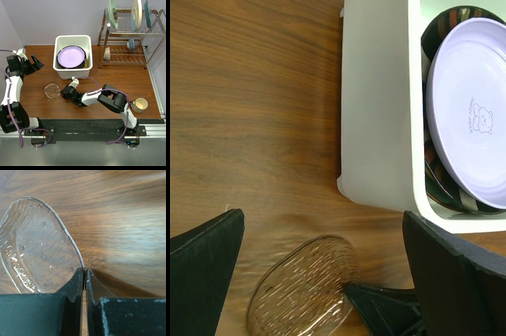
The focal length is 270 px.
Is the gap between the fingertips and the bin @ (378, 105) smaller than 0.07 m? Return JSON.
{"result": false}
